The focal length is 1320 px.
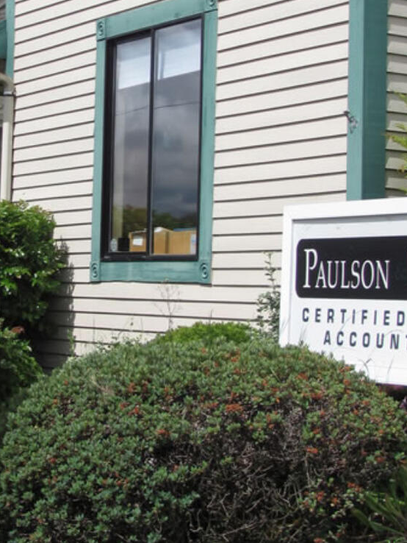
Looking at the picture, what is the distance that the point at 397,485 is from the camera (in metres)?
5.64

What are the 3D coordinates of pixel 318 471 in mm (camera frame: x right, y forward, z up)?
(417, 4890, -730)

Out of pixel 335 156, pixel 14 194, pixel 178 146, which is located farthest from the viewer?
pixel 14 194

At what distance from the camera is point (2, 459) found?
4868 mm

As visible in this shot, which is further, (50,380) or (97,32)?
(97,32)

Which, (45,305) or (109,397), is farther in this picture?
(45,305)

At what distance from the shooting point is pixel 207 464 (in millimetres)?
4652

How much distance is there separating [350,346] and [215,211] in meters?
3.06

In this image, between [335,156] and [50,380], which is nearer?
[50,380]

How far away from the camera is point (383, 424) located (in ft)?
16.9

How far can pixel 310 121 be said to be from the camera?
8.26 metres

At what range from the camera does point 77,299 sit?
10599mm

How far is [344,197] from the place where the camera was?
7.96 m

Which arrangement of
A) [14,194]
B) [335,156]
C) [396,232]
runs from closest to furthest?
[396,232] → [335,156] → [14,194]

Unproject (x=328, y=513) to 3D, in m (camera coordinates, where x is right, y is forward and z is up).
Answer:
(0.45, 4.92, -0.88)

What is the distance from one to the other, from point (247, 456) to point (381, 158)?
3.50 metres

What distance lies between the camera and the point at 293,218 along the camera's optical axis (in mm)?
6540

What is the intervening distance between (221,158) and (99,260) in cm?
177

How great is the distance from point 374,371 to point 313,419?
108 cm

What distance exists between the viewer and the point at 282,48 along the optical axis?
8510 mm

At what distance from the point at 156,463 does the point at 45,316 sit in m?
6.45

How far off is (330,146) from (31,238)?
11.0ft

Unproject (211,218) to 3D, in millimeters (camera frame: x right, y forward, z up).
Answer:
(52, 9087, 367)
